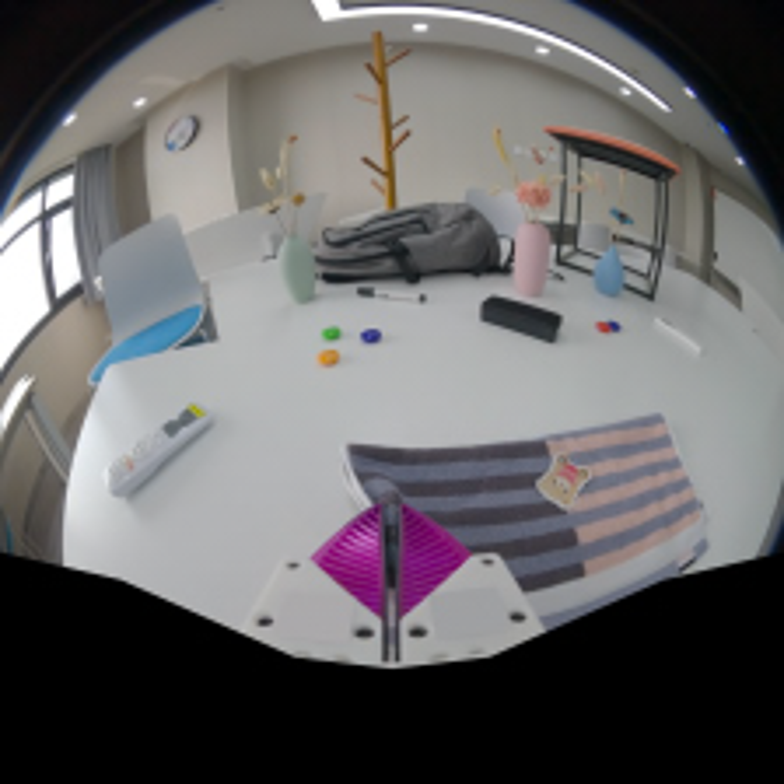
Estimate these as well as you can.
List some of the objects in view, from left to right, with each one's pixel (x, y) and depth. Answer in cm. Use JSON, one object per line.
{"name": "white chair", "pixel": [250, 236], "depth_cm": 130.2}
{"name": "green vase", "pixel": [295, 260], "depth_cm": 53.9}
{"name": "small round magnet", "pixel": [330, 358], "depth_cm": 39.8}
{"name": "gray backpack", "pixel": [414, 243], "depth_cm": 60.3}
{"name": "white chair", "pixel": [505, 215], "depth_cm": 137.7}
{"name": "black rectangular case", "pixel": [519, 316], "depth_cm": 42.8}
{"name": "pink vase", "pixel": [533, 239], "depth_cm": 49.9}
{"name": "white chair", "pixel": [593, 236], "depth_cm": 183.6}
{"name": "striped cloth", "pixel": [607, 533], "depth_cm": 17.2}
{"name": "blue vase", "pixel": [610, 267], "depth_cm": 55.2}

